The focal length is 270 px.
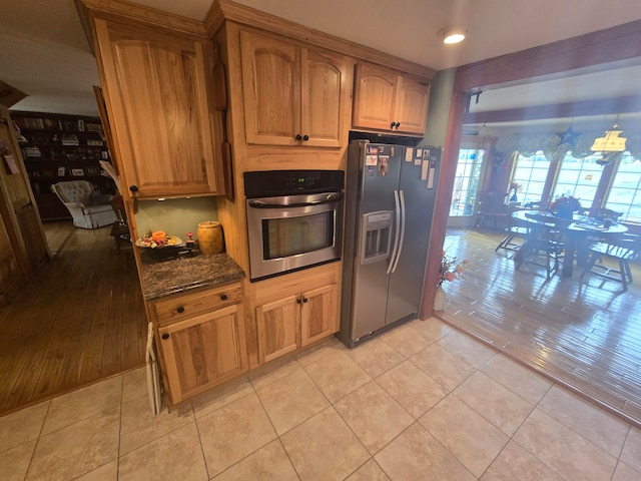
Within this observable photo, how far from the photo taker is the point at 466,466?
146 cm

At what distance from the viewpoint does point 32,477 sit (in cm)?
137

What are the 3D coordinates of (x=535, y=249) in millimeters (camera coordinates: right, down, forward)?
(3583, 142, 4426)

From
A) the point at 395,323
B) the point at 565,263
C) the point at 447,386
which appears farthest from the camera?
the point at 565,263

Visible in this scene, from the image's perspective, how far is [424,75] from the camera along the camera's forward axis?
7.18ft

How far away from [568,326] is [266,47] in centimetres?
370

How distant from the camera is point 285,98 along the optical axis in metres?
1.62

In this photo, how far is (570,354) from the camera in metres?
2.33

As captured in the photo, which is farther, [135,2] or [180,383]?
[180,383]

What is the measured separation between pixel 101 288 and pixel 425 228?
381 centimetres

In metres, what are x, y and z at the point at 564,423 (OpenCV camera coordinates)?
(1.58, 1.18, 1.71)

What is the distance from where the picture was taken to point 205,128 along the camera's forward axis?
1631 millimetres

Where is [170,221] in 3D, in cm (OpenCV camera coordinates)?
(-112, -14, 199)

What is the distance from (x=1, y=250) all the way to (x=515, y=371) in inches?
206

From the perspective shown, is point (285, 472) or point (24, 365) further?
point (24, 365)

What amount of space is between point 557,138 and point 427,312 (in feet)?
17.4

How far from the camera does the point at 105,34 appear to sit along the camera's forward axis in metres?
1.29

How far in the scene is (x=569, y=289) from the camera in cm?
359

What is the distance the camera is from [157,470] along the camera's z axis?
1412 mm

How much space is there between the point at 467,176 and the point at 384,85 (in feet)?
18.1

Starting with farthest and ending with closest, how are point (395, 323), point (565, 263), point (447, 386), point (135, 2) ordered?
1. point (565, 263)
2. point (395, 323)
3. point (447, 386)
4. point (135, 2)

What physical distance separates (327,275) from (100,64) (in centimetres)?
183

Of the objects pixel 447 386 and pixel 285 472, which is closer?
pixel 285 472
